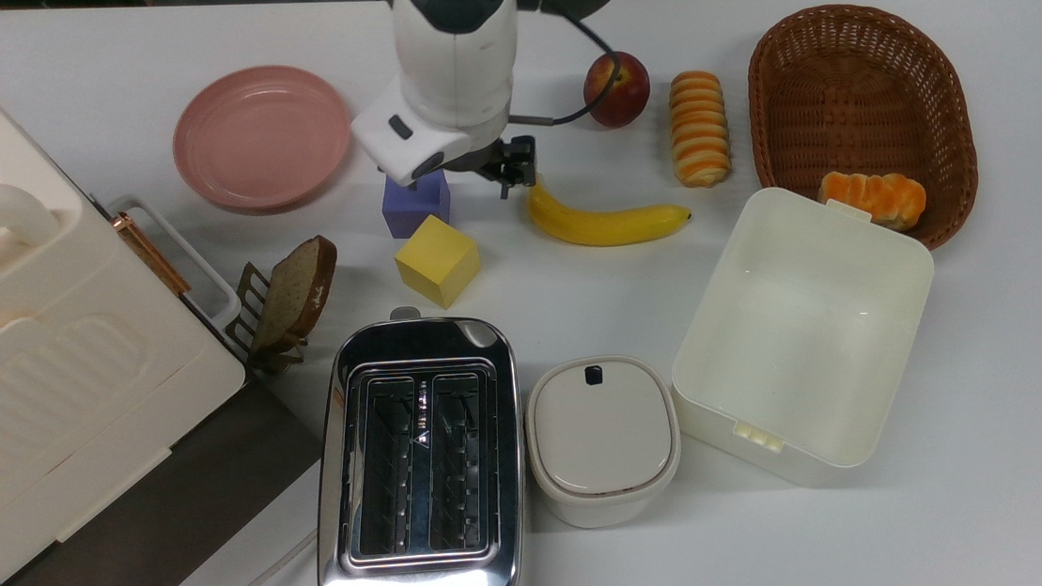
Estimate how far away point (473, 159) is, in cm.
72.7
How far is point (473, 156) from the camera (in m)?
0.72
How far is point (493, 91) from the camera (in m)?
0.61
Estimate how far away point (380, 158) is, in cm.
65.7
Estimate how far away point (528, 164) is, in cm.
78.4
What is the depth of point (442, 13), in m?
0.53
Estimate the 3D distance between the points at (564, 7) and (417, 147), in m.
0.16
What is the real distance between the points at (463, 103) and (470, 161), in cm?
11.5
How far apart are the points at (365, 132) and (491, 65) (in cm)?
14.1
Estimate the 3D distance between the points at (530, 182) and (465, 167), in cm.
9.8
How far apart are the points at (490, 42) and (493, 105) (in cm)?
9.1
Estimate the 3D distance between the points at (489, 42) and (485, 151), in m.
0.18
